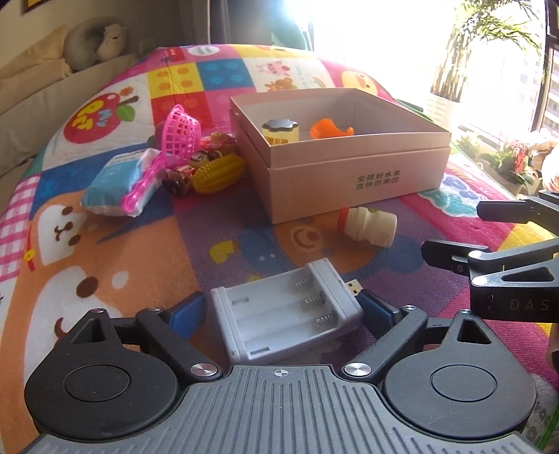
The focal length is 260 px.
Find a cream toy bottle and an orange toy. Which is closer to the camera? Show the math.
Cream toy bottle: pixel (368, 223), depth ≈ 18.3 cm
Orange toy: pixel (328, 129), depth ≈ 30.7 cm
Compare the depths: 18.3 < 30.7
Closer to the camera: cream toy bottle
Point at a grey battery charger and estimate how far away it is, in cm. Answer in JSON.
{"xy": [287, 310], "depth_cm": 13.1}
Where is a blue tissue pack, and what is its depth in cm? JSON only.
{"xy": [118, 182], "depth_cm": 20.9}
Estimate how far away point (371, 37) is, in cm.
197.8
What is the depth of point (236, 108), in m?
0.28
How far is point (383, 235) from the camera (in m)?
0.18
